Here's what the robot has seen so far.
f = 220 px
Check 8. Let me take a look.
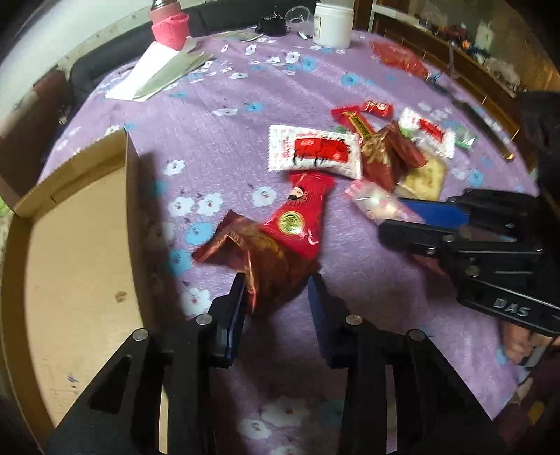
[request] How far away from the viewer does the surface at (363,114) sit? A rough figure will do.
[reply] 0.21 meters
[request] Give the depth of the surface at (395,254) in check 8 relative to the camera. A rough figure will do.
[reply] 0.14 meters
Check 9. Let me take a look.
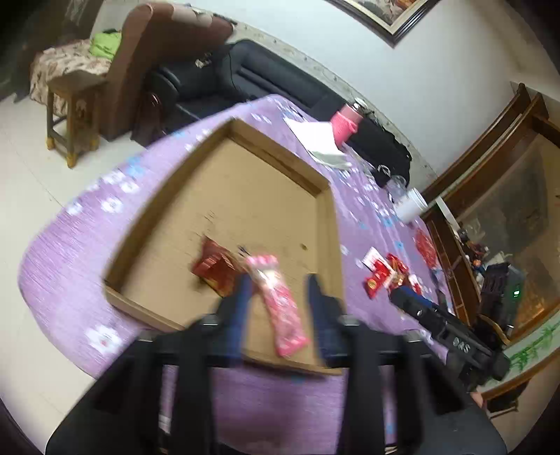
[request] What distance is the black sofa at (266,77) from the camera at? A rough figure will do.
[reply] 1.29 meters
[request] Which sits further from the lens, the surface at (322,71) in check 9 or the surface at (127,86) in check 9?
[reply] The surface at (322,71) in check 9
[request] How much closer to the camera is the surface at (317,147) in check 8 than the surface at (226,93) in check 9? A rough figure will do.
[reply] 1.15 meters
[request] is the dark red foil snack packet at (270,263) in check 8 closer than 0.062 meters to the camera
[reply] No
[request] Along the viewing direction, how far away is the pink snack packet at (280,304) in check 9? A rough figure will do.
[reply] 0.18 meters
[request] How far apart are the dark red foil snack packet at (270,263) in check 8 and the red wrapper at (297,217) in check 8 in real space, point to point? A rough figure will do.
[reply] 0.04 meters
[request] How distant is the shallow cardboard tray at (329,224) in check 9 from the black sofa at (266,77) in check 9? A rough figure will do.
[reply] 1.48 meters
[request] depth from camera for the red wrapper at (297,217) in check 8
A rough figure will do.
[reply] 0.13 meters
